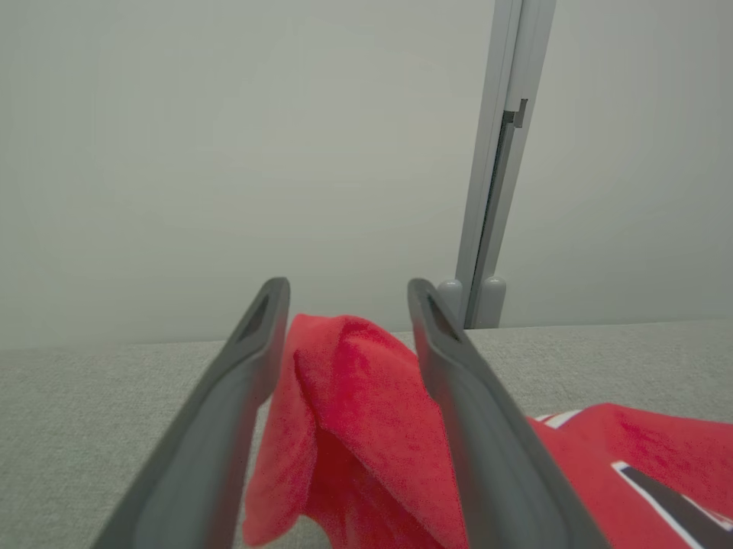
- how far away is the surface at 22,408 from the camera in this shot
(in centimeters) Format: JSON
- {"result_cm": 25.1}
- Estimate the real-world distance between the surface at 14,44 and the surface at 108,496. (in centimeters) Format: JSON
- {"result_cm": 50.2}
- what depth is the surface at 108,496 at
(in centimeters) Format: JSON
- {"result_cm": 19.6}
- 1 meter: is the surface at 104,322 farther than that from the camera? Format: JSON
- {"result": false}
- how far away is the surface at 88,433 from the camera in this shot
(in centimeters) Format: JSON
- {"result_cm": 23.3}
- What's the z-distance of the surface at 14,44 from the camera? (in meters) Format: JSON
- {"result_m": 0.387}
